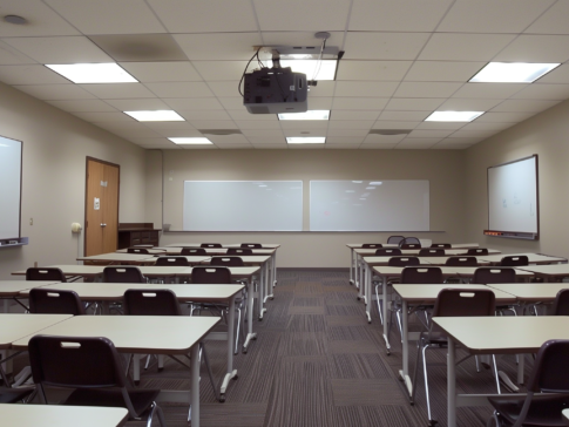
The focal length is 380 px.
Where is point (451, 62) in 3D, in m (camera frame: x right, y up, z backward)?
(1.75, 1.58, -3.88)

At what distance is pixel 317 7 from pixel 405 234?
666cm

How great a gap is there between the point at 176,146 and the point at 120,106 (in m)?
2.90

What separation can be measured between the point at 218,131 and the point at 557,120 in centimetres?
555

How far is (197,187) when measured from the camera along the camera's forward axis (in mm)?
9041

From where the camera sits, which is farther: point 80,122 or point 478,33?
point 80,122

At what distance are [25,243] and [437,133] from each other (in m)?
6.84

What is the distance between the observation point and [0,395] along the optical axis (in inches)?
70.7

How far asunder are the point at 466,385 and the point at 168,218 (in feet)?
25.1

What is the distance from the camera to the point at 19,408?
1.15m

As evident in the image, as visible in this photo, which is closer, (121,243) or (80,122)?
(80,122)

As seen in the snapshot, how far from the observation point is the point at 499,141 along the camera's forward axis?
6957 millimetres

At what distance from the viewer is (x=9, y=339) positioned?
1718 millimetres

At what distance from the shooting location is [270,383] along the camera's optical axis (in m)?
2.86

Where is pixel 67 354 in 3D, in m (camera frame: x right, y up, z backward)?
(-0.82, -0.54, -1.51)

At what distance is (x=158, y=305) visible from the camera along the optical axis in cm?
253

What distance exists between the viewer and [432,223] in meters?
8.72

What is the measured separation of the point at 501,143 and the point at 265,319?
5.50m

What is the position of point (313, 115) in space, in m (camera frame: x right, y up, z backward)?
(0.48, 1.57, -6.06)

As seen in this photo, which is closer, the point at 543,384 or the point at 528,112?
the point at 543,384

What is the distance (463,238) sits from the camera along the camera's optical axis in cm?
863

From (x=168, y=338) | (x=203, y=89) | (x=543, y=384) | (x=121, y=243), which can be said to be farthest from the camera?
(x=121, y=243)

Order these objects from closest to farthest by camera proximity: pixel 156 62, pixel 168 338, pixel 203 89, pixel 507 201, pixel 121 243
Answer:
pixel 168 338 → pixel 156 62 → pixel 203 89 → pixel 507 201 → pixel 121 243
